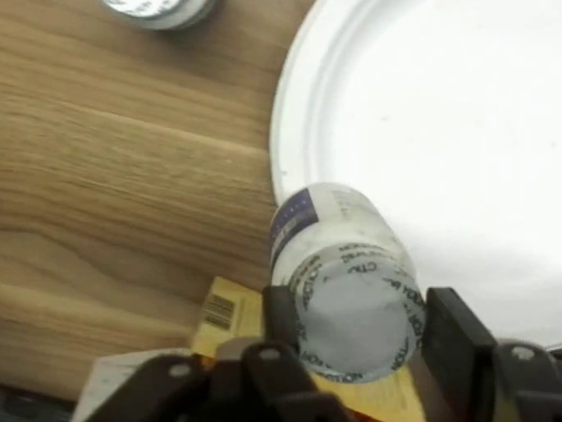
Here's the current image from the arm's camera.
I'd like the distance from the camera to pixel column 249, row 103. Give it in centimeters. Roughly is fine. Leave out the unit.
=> 30
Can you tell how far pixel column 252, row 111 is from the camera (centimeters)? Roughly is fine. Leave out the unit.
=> 30
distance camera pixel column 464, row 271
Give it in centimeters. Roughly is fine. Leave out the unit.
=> 32
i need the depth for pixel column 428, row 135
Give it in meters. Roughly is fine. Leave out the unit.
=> 0.30
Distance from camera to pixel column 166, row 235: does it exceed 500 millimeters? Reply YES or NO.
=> NO
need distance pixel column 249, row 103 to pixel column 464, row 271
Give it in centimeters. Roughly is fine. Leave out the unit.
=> 14
